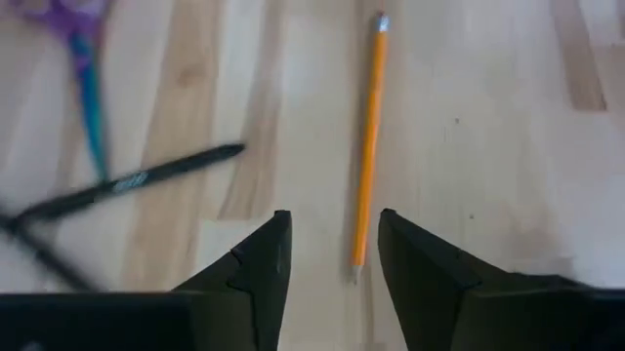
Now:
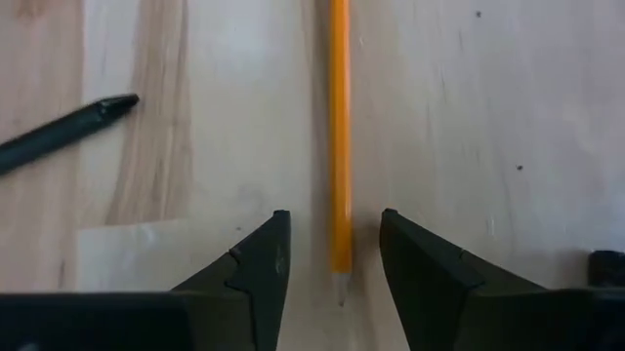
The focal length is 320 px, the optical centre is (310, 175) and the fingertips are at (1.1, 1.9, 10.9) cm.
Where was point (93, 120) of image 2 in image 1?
[216, 156]
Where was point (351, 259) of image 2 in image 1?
[363, 257]
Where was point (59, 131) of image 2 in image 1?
[196, 160]
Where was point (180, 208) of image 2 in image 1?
[263, 213]
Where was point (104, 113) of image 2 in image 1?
[223, 153]
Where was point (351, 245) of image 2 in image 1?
[365, 246]
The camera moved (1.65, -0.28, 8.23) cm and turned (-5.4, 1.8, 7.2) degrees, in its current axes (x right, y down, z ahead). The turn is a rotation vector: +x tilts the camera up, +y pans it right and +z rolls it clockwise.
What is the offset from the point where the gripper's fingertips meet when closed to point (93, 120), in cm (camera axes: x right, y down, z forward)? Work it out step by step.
In image 1: (216, 156)
Lens distortion: small
Without the rotation = (216, 156) rotated by (5.4, -1.8, -7.2) degrees = (201, 138)
Shift in x = 201 − 93 = 108 px
Pixels from centre = 201 − 310 = -109 px
Depth = (focal length × move right − pixels from centre × move ahead) ÷ shift = (320 × 1.65 − (-109) × 8.23) ÷ 108 = (528 − (-897.07)) ÷ 108 = 1425.07 ÷ 108 = 13.2 cm
Right of the camera = (x − centre x) × depth ÷ focal length = (93 − 310) × 13.2 ÷ 320 = -9.0 cm
Down from the camera = (y − centre y) × depth ÷ focal length = (120 − 175) × 13.2 ÷ 320 = -2.3 cm
Offset = (right, down, depth) − fingertips = (-9.0, -2.3, 13.2) − (1.1, 1.9, 10.9) = (-10.1, -4.2, 2.3) cm
Between the fingers? no
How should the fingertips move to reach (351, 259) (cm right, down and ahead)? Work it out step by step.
In image 1: (363, 257)
Lens distortion: small
Without the rotation = (363, 257) rotated by (5.4, -1.8, -7.2) degrees = (360, 219)
Shift in y = 219 − 259 = -40 px
Pixels from centre = 219 − 175 = 44 px
Depth = (focal length × move down − pixels from centre × move ahead) ÷ shift = (320 × (-0.28) − 44 × 8.23) ÷ (-40) = (-89.6 − 362.12) ÷ (-40) = -451.72 ÷ (-40) = 11.3 cm
Right of the camera = (x − centre x) × depth ÷ focal length = (351 − 310) × 11.3 ÷ 320 = 1.4 cm
Down from the camera = (y − centre y) × depth ÷ focal length = (259 − 175) × 11.3 ÷ 320 = 3.0 cm
Offset = (right, down, depth) − fingertips = (1.4, 3.0, 11.3) − (1.1, 1.9, 10.9) = (0.3, 1.1, 0.4) cm
Between the fingers? maybe
